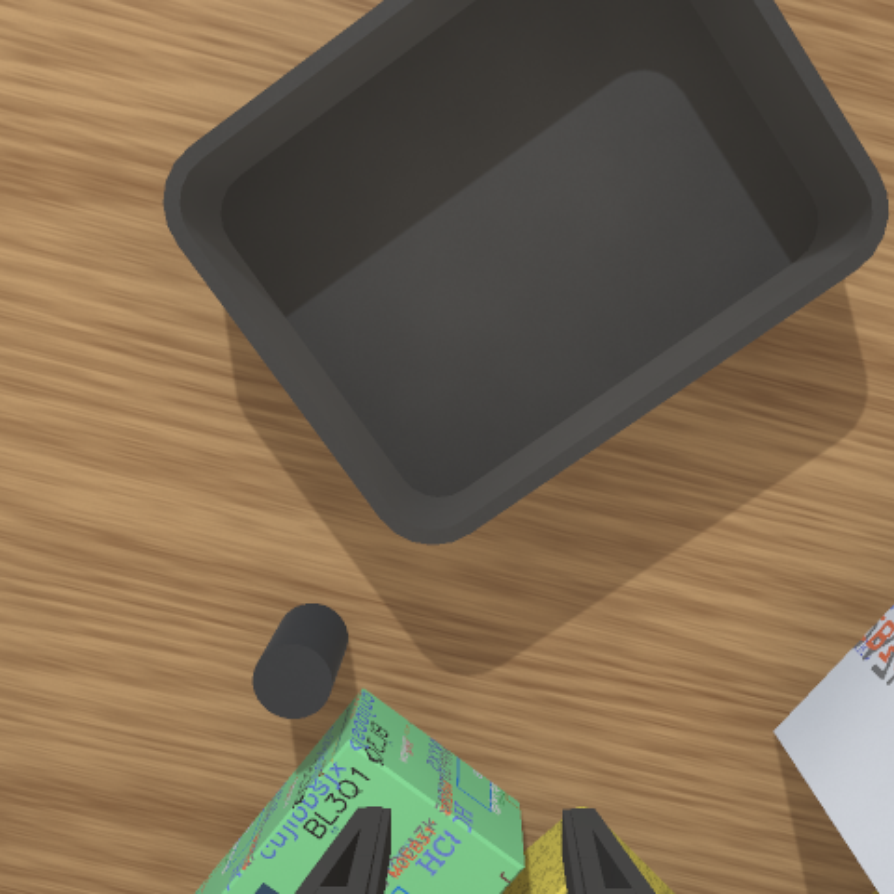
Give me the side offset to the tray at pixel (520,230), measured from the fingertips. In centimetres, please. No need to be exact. 1 cm right.
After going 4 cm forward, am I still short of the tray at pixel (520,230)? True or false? True.
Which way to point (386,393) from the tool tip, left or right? Left.
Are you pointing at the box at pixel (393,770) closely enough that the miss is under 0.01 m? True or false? False.
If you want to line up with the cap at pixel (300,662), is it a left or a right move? Left.
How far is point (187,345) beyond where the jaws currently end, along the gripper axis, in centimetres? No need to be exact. Approximately 7 cm.
